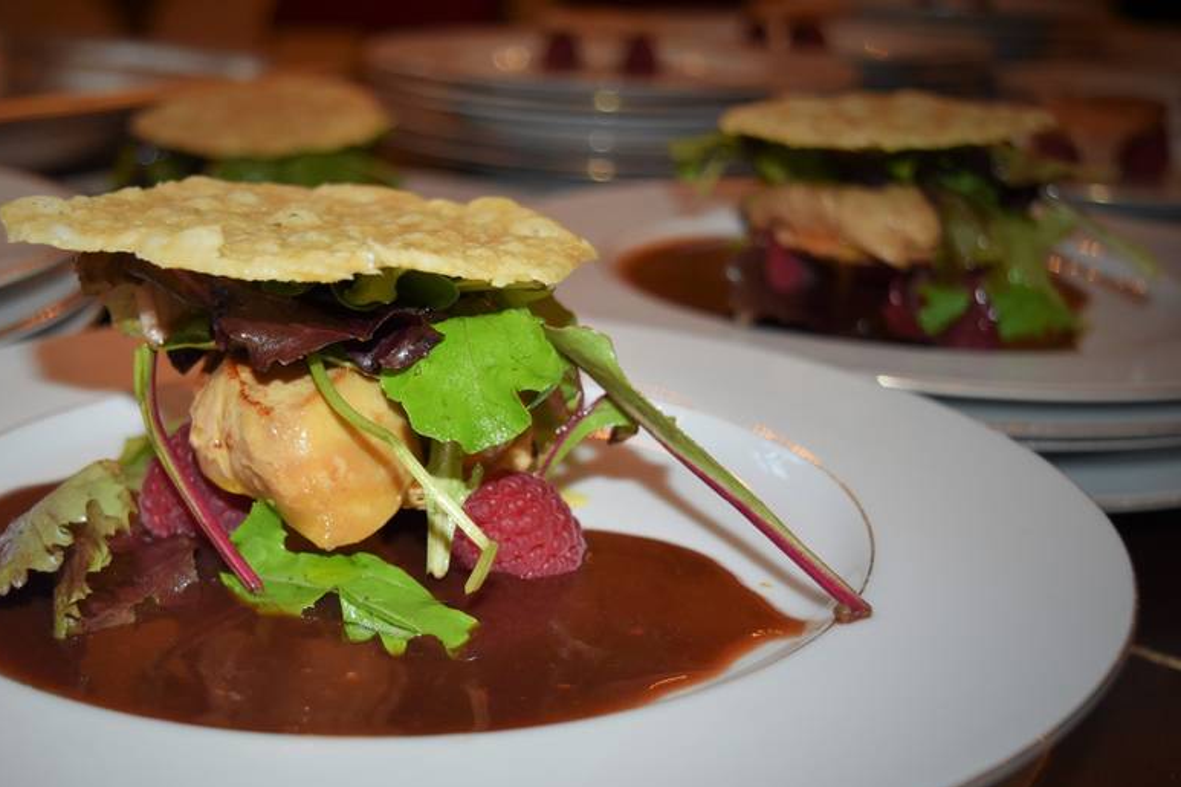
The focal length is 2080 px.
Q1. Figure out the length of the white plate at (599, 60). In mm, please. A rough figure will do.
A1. 246 millimeters

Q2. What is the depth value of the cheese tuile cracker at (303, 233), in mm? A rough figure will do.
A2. 443 millimeters

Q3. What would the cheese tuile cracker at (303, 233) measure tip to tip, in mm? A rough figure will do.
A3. 128 millimeters

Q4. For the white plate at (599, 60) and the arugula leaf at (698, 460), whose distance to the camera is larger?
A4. The white plate

